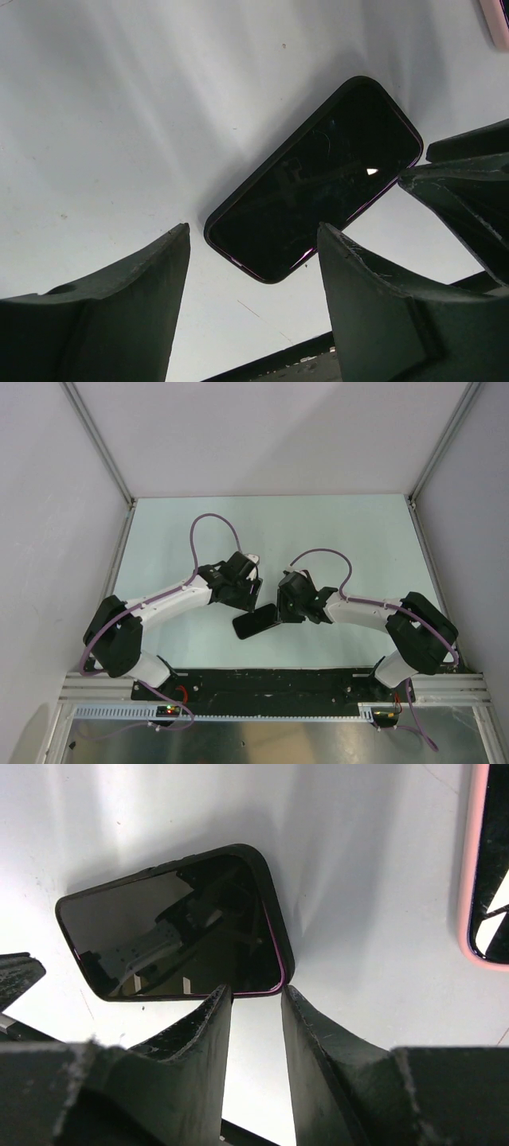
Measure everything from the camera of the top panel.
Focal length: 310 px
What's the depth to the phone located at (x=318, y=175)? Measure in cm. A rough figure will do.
20 cm
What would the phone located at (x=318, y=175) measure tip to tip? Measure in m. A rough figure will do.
0.15 m
